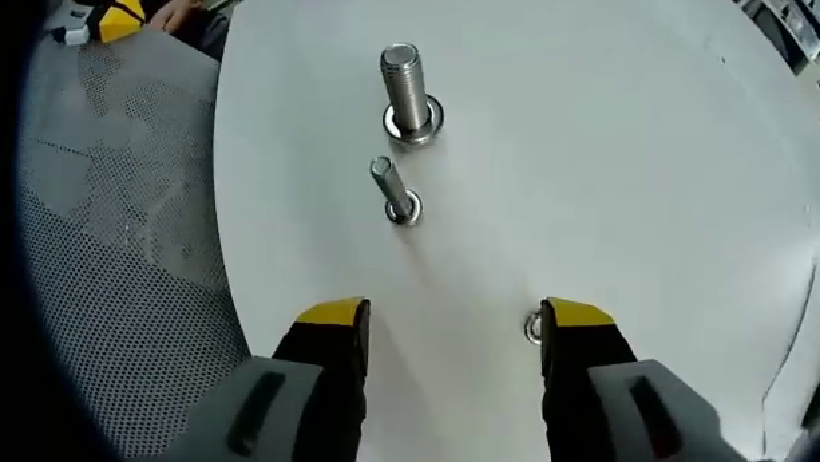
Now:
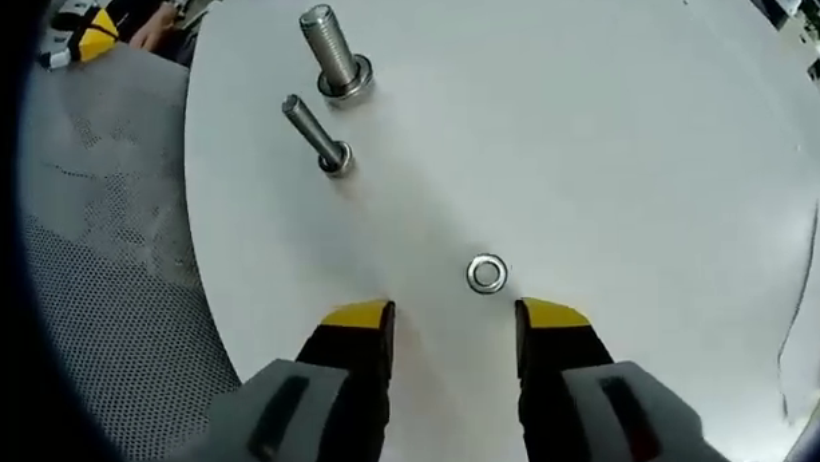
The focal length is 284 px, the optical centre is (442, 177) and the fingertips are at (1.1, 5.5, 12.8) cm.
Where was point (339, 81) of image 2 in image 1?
[409, 125]
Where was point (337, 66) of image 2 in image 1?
[412, 112]
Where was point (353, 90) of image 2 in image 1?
[423, 137]
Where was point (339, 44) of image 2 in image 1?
[418, 90]
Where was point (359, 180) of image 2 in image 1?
[423, 231]
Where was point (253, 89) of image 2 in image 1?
[291, 92]
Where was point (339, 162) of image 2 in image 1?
[408, 215]
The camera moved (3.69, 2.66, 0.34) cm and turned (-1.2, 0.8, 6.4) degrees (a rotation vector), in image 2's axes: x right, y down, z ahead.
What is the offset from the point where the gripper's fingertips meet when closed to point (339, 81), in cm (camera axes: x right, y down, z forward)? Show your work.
Same point in image 1: (409, 125)
Lens distortion: too large to triangulate
Depth ≈ 15.5 cm
Right of the camera ≈ -6.2 cm
Down from the camera ≈ -5.8 cm
Offset = (right, down, depth) - fingertips = (-6.2, -5.8, 15.5) - (1.1, 5.5, 12.8) = (-7.3, -11.3, 2.7) cm
Would closing now pinch that exact spot? no
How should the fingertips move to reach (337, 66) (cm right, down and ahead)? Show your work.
Same point in image 1: (412, 112)
Lens distortion: too large to triangulate
Depth ≈ 14.5 cm
Right of the camera ≈ -6.0 cm
Down from the camera ≈ -6.4 cm
Offset = (right, down, depth) - fingertips = (-6.0, -6.4, 14.5) - (1.1, 5.5, 12.8) = (-7.1, -11.9, 1.7) cm
Would closing now pinch that exact spot? no
